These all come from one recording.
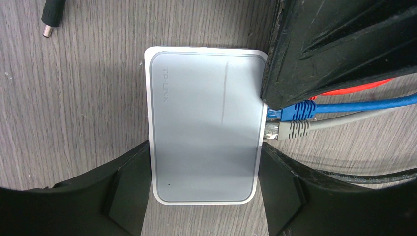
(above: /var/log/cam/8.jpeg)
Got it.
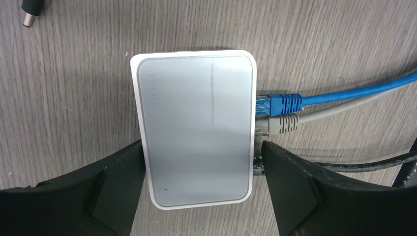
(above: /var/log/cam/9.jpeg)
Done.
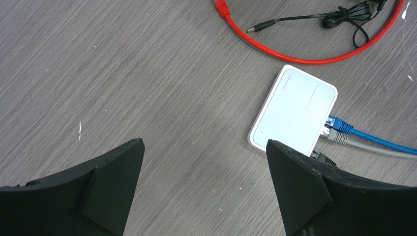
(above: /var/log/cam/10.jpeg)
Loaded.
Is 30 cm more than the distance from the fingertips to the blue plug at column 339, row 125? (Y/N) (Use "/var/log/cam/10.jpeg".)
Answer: Y
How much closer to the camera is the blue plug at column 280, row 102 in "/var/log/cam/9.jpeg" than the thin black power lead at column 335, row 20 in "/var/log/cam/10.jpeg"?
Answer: 12.5 cm
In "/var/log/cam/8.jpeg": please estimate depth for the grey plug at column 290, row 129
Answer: Approximately 13.8 cm
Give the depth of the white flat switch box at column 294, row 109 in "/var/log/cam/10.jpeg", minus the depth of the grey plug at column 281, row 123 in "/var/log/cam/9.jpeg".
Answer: 9.7 cm
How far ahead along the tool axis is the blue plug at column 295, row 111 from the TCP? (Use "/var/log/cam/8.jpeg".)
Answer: Approximately 0.6 cm
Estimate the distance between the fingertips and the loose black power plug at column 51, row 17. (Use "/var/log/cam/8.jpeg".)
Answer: Approximately 11.5 cm
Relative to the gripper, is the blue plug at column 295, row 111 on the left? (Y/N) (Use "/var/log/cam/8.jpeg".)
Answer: N
